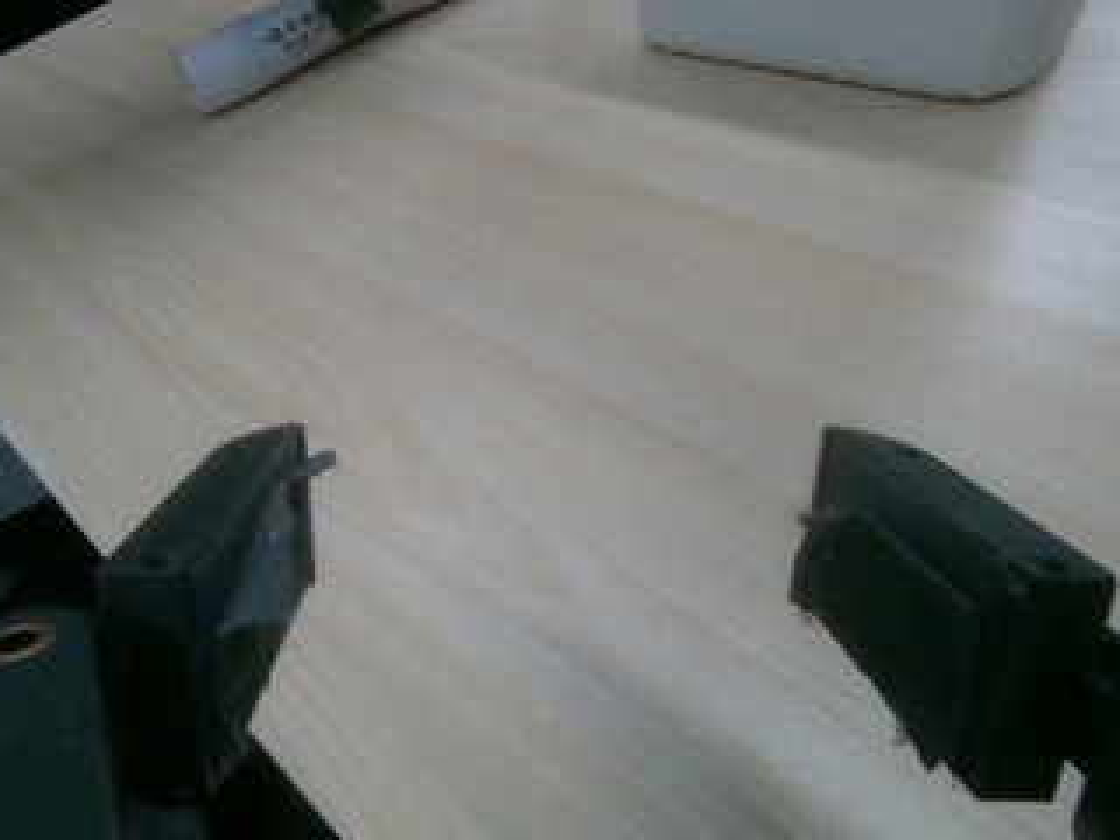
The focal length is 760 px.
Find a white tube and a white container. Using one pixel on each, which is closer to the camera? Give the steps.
White tube: pixel (281, 40), depth ≈ 33.6 cm
White container: pixel (939, 47), depth ≈ 23.4 cm
Depths: 23.4 < 33.6
Closer to the camera: white container
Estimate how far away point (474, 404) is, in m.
0.20
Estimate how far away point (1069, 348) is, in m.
0.18
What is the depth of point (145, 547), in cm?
7.1
